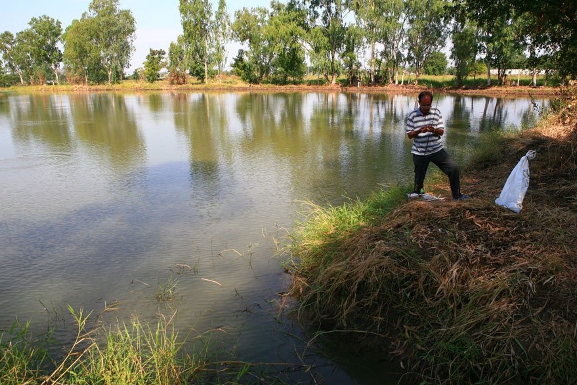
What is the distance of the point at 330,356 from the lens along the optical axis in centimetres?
314

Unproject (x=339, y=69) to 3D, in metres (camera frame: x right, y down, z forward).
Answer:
(6.36, -15.23, 49.46)

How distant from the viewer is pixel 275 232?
18.1 feet

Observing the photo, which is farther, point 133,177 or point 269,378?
point 133,177

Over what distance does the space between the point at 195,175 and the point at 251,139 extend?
4.79 m

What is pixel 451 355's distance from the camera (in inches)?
111

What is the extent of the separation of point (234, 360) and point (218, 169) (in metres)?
6.38

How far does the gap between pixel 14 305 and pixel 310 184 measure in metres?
5.19

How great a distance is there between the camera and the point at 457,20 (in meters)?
7.61

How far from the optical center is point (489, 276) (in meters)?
3.17

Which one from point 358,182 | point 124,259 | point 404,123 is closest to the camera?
point 124,259

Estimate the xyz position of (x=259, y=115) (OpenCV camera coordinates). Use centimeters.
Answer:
(-147, -389, 2011)

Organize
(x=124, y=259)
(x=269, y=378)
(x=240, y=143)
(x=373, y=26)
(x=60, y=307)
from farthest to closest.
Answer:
(x=373, y=26) → (x=240, y=143) → (x=124, y=259) → (x=60, y=307) → (x=269, y=378)

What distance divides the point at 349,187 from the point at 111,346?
5.38m

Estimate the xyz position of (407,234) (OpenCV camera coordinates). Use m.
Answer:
(1.15, 0.41, 3.85)

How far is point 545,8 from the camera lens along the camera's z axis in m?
5.59

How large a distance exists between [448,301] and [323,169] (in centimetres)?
598

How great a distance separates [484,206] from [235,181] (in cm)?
500

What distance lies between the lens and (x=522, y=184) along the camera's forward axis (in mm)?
4079

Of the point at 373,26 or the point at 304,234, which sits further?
the point at 373,26

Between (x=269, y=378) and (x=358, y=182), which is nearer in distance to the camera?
(x=269, y=378)

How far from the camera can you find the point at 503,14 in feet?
22.1

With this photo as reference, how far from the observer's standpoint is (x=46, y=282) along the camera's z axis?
13.8ft
